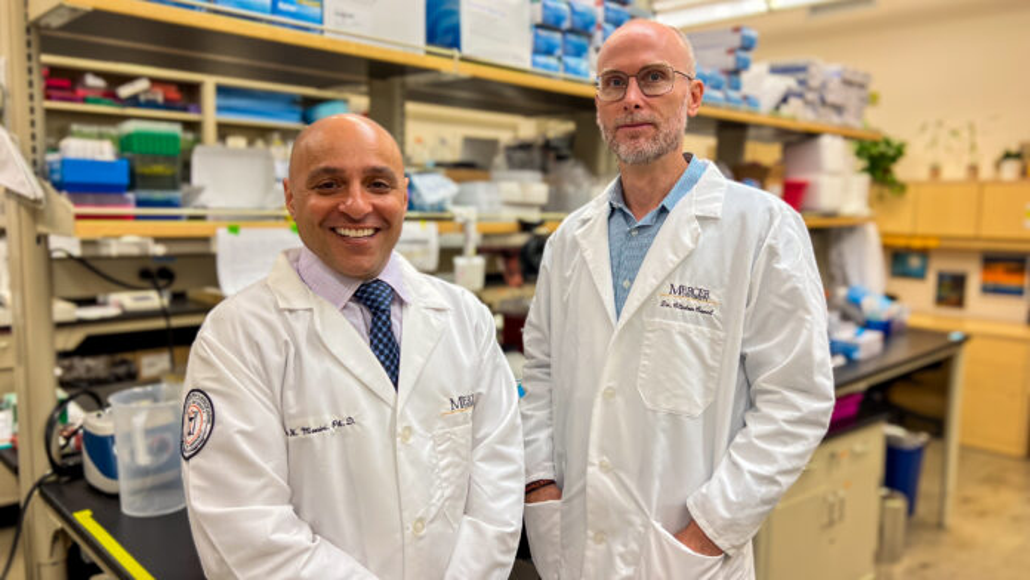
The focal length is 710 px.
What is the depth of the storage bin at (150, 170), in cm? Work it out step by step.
Opposite edges: (130, 171), (180, 172)
Real size ≈ 13.2 cm
Size in pixels = sqrt((180 - 130)^2 + (172 - 171)^2) = 50 px
Distance = focal length * real size / size in pixels = 710 * 13.2 / 50 = 187.4 cm
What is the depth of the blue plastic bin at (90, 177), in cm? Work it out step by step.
Opposite edges: (59, 175), (130, 176)
Real size ≈ 16.1 cm
Size in pixels = sqrt((130 - 59)^2 + (176 - 175)^2) = 71 px
Distance = focal length * real size / size in pixels = 710 * 16.1 / 71 = 161.0 cm
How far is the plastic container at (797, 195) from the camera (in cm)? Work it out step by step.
Opposite edges: (798, 179), (798, 211)
Real size ≈ 16.4 cm
Size in pixels = 211 - 179 = 32 px
Distance = focal length * real size / size in pixels = 710 * 16.4 / 32 = 363.9 cm
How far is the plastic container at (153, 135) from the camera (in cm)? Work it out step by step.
Opposite edges: (118, 135), (181, 139)
Real size ≈ 16.8 cm
Size in pixels = sqrt((181 - 118)^2 + (139 - 135)^2) = 63 px
Distance = focal length * real size / size in pixels = 710 * 16.8 / 63 = 189.3 cm
